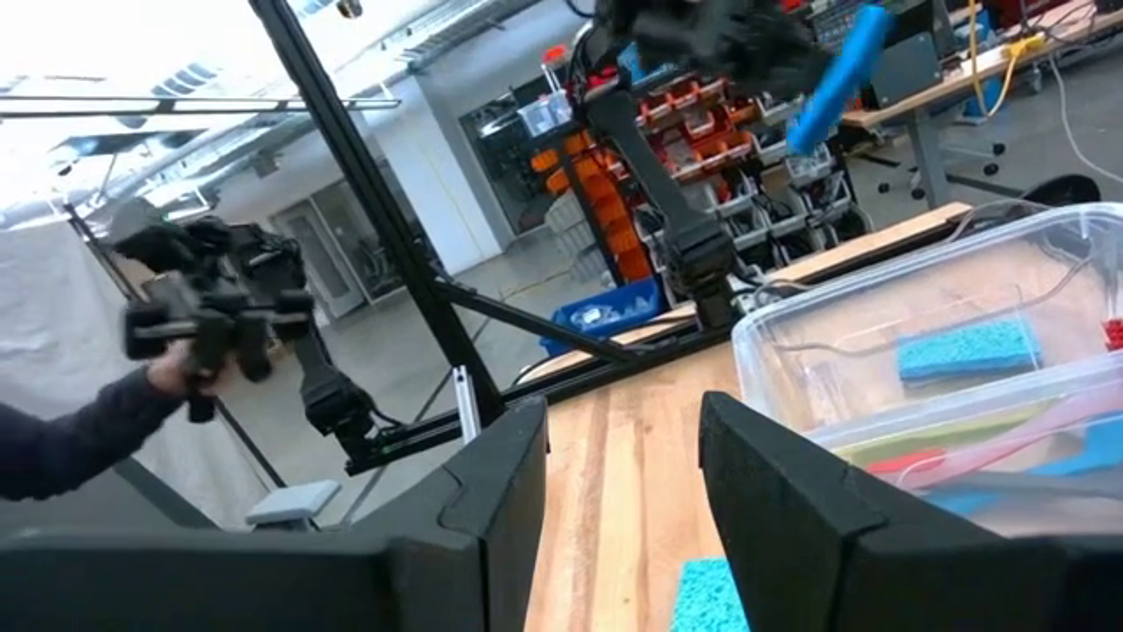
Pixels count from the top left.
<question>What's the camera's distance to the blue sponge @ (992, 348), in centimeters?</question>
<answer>41.6</answer>
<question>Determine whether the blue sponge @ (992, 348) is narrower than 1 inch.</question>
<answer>no</answer>
